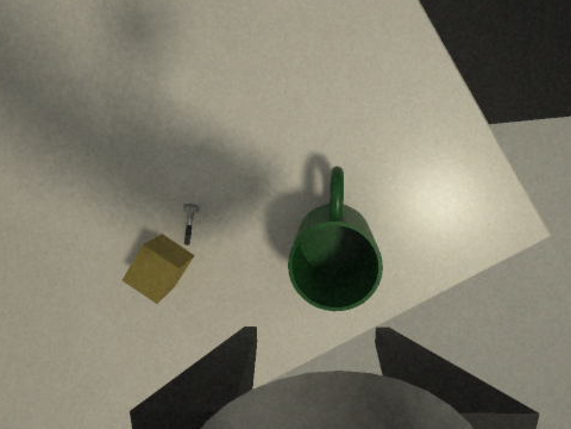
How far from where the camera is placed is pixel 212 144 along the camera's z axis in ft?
1.119

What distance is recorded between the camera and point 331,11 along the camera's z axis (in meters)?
0.307

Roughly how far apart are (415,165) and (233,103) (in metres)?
0.170

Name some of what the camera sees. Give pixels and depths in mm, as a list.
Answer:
- bolt (189, 221): 348 mm
- mug (334, 254): 343 mm
- block (157, 267): 330 mm

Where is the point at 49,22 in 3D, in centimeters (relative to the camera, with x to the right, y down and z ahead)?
(-21.5, -17.5, 33.7)

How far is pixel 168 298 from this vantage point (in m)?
0.378

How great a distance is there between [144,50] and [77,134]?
0.103 metres

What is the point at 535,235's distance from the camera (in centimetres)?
32.2

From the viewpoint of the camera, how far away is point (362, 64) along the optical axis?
1.023 feet

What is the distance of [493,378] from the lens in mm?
1181

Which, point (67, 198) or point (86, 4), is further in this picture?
point (67, 198)

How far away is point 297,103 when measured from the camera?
1.065ft

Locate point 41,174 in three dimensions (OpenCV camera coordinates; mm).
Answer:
(-242, -40, 368)

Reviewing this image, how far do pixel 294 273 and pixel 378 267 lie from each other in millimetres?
63

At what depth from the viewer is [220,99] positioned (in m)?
0.332

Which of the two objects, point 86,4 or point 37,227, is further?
point 37,227

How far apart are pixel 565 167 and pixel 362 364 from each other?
0.845m
